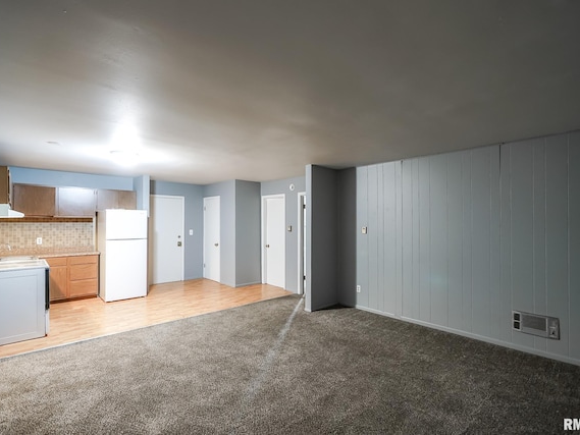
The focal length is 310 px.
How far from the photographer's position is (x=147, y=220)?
237 inches

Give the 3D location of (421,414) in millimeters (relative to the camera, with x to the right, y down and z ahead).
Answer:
(980, 1469, 2292)

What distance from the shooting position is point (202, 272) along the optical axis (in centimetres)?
752

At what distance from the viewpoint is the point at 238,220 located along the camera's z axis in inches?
256

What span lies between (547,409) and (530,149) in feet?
8.22

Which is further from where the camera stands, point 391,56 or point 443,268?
point 443,268

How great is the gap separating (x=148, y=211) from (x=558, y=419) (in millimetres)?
6407

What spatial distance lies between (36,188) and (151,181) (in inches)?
77.7

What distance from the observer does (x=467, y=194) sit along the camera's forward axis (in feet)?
12.5

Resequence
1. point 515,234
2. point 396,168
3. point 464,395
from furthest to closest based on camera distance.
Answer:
point 396,168, point 515,234, point 464,395

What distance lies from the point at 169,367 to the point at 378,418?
6.48ft

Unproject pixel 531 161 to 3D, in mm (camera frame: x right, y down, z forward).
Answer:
(2620, -609, 3348)

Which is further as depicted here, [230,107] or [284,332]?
[284,332]

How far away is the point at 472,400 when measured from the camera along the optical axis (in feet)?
8.07

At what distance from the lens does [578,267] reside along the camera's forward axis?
10.1ft

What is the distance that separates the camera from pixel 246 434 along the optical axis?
2045mm

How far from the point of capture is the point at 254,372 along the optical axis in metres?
2.88

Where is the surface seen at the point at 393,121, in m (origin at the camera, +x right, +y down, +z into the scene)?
(0.95, -0.88, 2.81)

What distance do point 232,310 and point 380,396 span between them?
2.88m

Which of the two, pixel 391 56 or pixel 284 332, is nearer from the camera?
pixel 391 56

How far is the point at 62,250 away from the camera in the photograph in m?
5.69

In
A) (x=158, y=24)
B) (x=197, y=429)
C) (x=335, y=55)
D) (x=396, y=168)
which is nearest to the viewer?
(x=158, y=24)

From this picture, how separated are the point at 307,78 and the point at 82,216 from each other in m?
5.45
